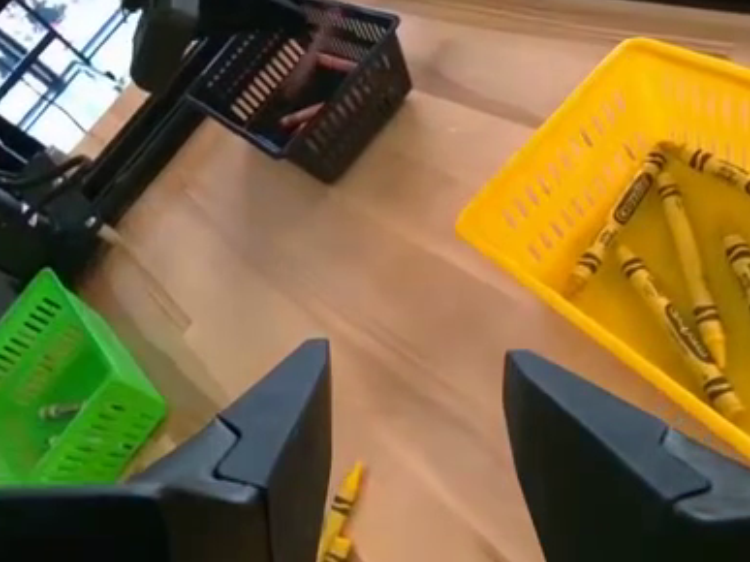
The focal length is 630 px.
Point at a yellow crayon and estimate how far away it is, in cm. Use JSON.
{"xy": [718, 390], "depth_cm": 22.3}
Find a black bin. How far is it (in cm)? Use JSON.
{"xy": [239, 92], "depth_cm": 48.3}
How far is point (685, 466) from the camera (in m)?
0.066
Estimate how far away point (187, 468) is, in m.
0.062
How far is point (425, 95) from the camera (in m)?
0.408
